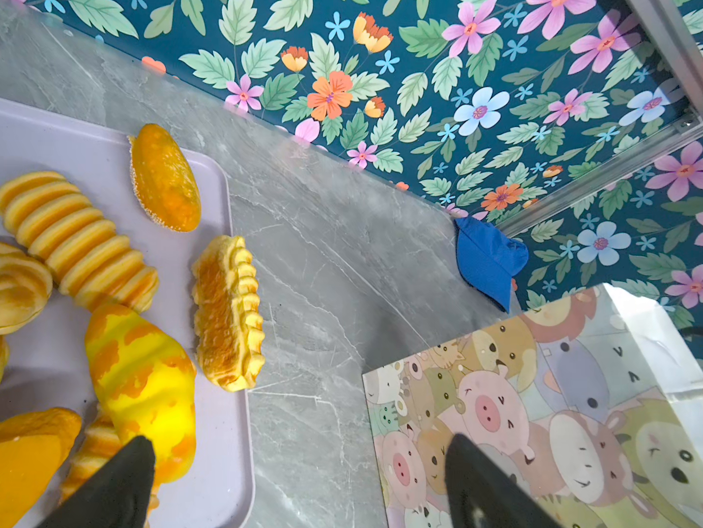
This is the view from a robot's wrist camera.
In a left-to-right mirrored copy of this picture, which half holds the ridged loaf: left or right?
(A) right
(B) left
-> A
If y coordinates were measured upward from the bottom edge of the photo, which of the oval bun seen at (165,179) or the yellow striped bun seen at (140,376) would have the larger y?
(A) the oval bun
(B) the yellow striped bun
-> A
